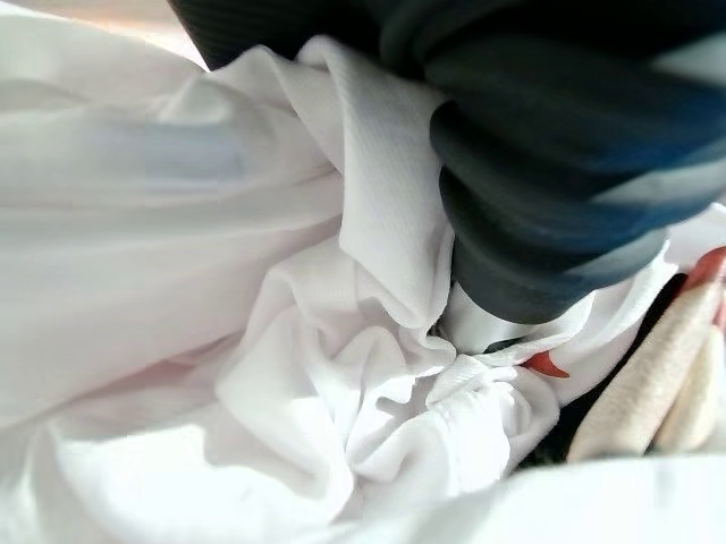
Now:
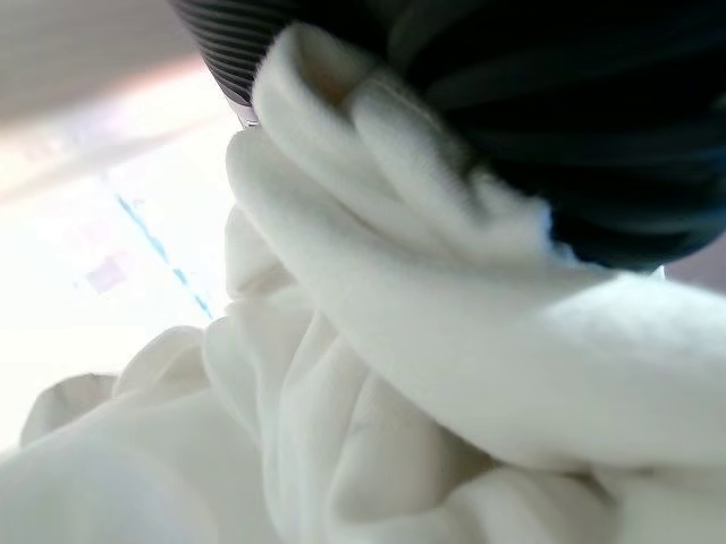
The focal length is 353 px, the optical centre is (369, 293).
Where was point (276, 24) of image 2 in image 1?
on the gripper
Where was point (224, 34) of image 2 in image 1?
on the gripper
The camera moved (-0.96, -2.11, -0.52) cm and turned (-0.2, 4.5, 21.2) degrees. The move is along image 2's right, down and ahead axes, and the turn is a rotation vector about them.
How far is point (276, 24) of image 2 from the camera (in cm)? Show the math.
In image 1: it moves with the camera, so can't triangulate
Estimated depth ≈ 5.9 cm
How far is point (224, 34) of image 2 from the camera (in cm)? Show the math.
In image 1: it moves with the camera, so can't triangulate
Estimated depth ≈ 6.6 cm
